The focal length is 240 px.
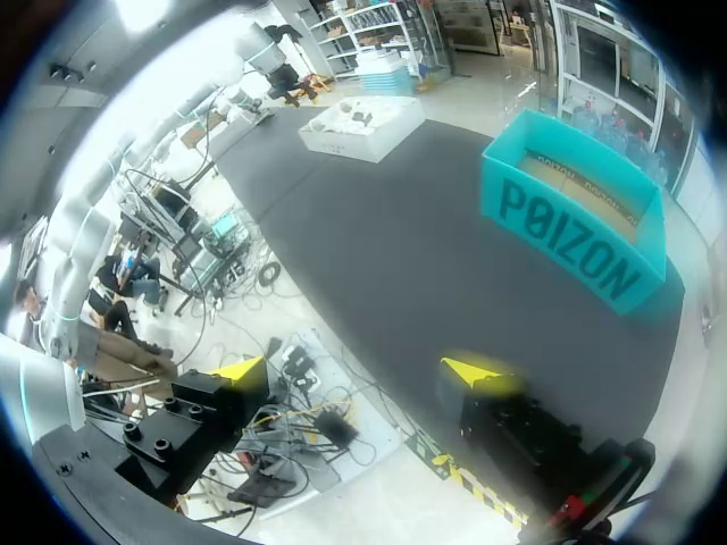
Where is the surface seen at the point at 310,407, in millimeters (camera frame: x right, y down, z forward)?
(-218, 639, 1021)

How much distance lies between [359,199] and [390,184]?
0.092 m

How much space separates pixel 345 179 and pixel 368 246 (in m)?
0.272

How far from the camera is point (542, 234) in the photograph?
1.120 ft

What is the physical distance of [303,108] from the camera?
123.1cm

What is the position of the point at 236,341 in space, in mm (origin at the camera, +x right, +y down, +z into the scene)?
(-862, 479, 1542)

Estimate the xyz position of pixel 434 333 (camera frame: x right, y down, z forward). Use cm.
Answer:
(13.7, 10.1, 39.3)

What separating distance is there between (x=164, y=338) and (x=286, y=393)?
2022 millimetres

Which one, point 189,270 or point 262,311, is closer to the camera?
point 262,311

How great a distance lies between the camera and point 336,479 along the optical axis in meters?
0.785

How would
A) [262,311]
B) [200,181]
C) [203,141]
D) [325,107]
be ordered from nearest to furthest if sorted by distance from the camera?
[325,107]
[262,311]
[203,141]
[200,181]

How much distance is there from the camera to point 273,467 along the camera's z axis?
73.5 cm

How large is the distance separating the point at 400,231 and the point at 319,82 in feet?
17.377

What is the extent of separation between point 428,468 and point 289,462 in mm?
627

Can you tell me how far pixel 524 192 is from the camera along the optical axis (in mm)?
316

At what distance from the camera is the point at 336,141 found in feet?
2.286

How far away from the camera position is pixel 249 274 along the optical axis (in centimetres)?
180.3

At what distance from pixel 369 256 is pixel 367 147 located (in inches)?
13.85

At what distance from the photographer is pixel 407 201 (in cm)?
55.1

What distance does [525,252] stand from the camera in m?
0.387

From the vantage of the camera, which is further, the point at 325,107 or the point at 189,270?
the point at 189,270

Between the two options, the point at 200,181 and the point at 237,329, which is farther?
the point at 200,181

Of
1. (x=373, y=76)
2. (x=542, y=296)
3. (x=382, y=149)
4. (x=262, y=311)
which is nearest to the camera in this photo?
(x=542, y=296)
